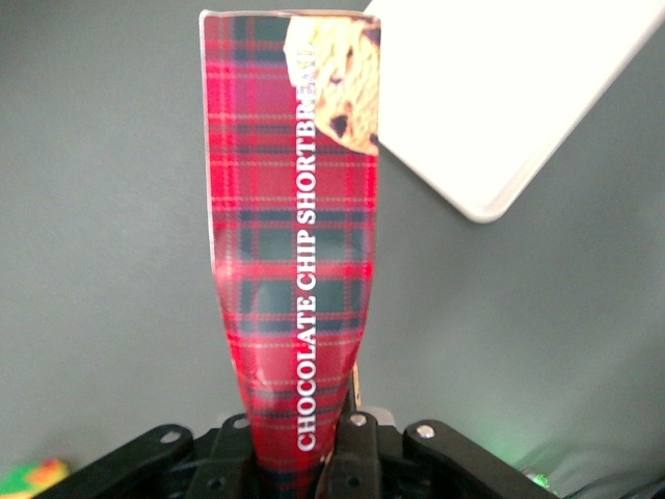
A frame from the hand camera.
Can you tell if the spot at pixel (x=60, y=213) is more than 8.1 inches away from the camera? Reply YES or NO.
YES.
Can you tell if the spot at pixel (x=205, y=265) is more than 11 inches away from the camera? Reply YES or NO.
YES.
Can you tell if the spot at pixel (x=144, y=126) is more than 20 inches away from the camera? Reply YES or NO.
NO.
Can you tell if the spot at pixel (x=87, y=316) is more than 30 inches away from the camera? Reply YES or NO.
NO.
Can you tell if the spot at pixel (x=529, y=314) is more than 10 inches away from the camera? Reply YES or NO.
YES.
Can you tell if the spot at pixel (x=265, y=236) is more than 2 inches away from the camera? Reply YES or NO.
YES.
